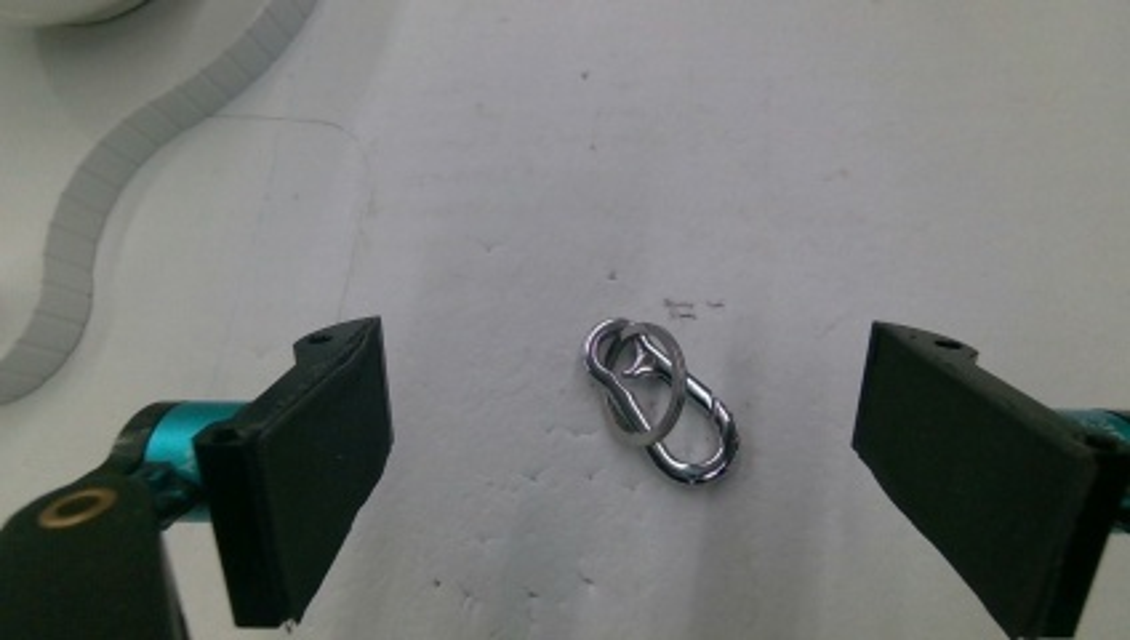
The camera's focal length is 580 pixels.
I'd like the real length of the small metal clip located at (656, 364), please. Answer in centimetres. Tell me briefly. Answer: Taking its longest dimension, the small metal clip located at (656, 364) measures about 4.9 cm.
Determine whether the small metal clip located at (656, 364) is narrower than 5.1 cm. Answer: Yes
